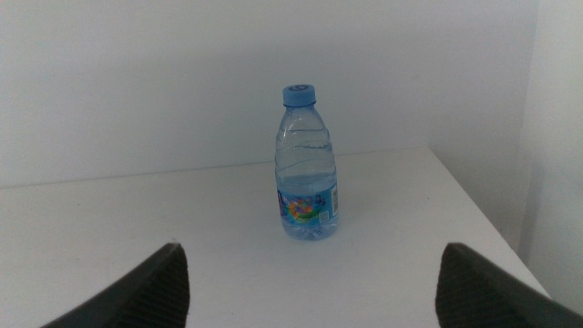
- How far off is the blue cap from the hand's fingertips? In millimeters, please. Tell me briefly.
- I'd put it at 293mm.
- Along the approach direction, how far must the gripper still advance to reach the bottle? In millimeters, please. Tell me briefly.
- About 286mm.
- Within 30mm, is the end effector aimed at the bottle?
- no
